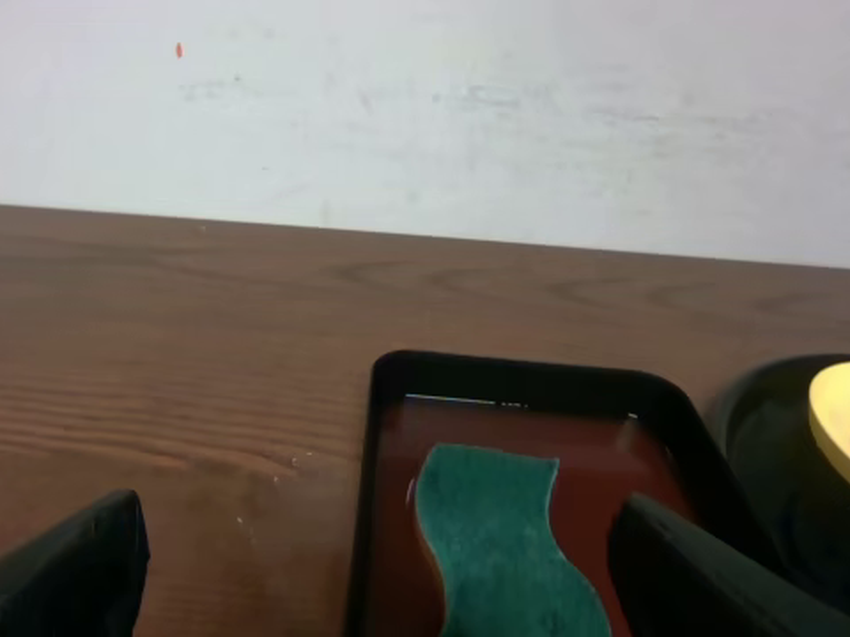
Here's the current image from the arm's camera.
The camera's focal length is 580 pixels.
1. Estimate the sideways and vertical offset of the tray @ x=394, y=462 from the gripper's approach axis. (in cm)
0.8 cm to the right and 14.3 cm down
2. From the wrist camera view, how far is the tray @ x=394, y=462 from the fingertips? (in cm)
23.4 cm
